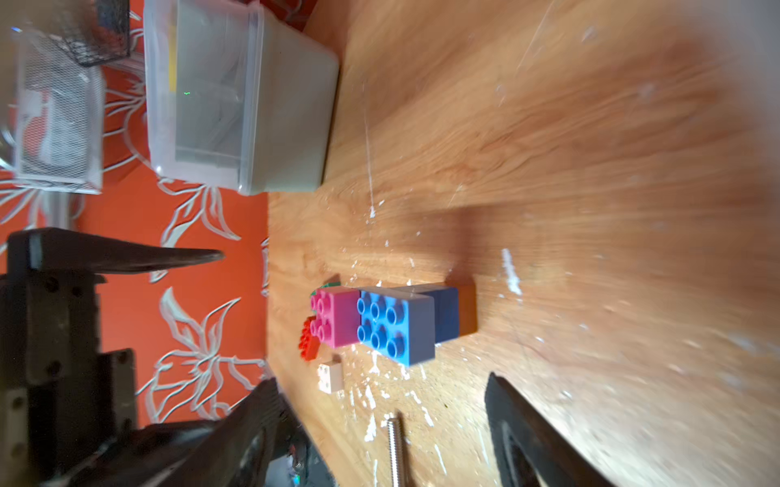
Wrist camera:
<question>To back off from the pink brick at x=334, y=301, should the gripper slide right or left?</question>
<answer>right</answer>
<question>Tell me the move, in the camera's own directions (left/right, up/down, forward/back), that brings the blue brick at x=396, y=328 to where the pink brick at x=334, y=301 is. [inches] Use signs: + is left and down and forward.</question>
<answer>(+1.5, -0.4, +0.8)</answer>
